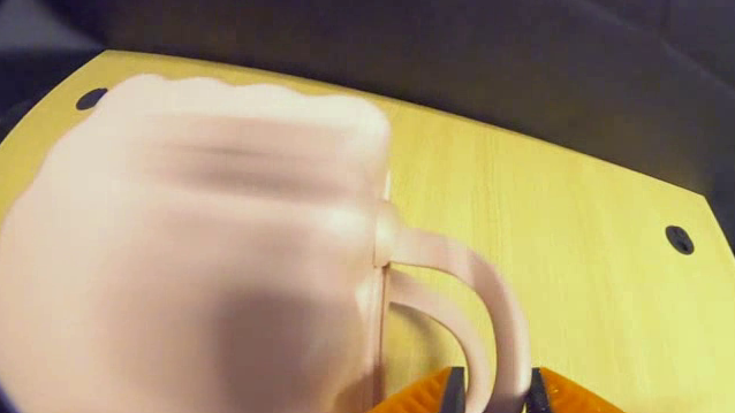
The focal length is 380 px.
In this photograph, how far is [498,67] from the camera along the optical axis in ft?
1.099

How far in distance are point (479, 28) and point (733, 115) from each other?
1.124 feet

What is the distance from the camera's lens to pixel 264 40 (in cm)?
36.8

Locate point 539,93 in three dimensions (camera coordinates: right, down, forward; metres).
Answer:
(0.180, -0.144, 0.353)

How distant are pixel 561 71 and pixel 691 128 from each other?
0.665 feet

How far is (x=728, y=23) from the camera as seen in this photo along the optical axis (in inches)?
7.02

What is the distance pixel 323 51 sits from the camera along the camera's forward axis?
0.369 metres

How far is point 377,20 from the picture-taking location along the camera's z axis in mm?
314

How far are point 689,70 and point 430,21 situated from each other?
277 mm

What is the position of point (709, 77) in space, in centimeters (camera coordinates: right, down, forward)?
(34.6, -16.7, 24.2)

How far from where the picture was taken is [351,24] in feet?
1.065

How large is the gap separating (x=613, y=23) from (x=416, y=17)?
18.8 cm

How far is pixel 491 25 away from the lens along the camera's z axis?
28.9 centimetres

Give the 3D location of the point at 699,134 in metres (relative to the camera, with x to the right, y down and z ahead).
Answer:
(0.406, -0.111, 0.314)

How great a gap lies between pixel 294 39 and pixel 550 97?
29.1 centimetres

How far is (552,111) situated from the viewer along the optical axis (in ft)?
1.205

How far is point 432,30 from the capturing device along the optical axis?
0.310 metres

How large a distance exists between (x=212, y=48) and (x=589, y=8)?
1.370 feet
